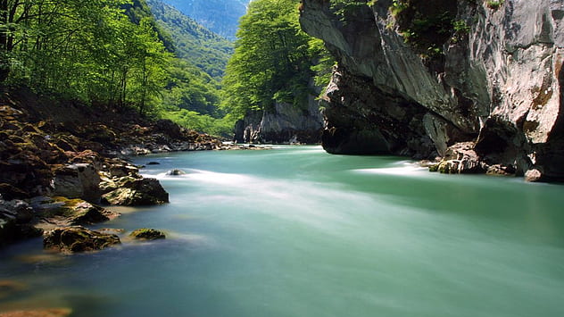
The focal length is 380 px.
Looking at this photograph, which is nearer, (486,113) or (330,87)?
(486,113)

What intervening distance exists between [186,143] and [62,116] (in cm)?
1303

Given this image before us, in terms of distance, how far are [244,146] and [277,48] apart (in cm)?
1458

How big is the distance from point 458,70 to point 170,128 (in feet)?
92.3

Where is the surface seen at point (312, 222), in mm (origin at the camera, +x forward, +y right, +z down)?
(7681, 638, 1306)

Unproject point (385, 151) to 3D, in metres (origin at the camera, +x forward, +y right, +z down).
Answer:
(29.75, 8.33, -0.58)

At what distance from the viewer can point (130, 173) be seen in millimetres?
12335

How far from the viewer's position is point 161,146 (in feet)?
102

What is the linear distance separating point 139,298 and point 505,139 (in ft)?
44.0

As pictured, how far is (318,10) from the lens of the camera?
21.2 m

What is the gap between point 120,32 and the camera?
25.9m

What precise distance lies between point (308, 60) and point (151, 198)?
38.1 m

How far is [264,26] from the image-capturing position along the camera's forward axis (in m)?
46.1

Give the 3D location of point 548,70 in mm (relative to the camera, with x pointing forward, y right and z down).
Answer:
(9518, 6967, -2310)

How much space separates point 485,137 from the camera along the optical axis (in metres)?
13.7

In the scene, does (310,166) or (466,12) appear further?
(310,166)

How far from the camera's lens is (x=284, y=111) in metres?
45.7

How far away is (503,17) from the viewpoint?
1069 cm

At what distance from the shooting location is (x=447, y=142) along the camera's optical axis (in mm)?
16835

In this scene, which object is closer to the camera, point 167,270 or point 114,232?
point 167,270

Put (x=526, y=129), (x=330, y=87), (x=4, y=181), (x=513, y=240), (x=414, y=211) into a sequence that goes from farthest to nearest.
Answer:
1. (x=330, y=87)
2. (x=526, y=129)
3. (x=414, y=211)
4. (x=4, y=181)
5. (x=513, y=240)

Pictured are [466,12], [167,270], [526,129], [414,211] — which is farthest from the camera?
[466,12]

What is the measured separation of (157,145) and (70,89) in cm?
855
